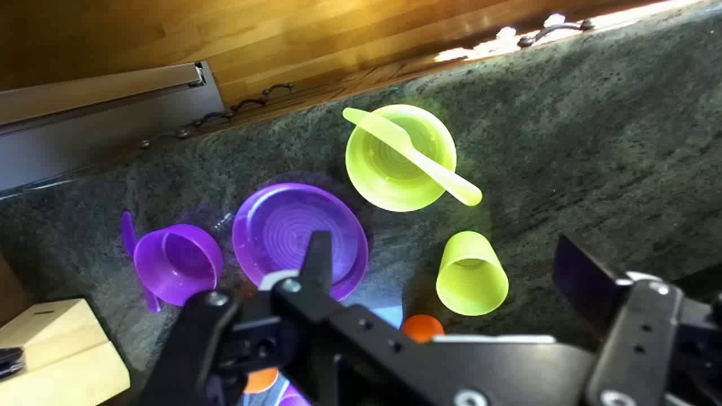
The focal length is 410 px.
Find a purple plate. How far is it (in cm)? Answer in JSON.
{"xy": [289, 210], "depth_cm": 54.4}
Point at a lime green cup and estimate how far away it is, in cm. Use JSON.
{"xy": [472, 282], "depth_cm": 50.7}
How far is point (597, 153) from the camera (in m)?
0.455
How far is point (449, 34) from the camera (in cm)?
128.6
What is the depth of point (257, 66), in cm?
141.4
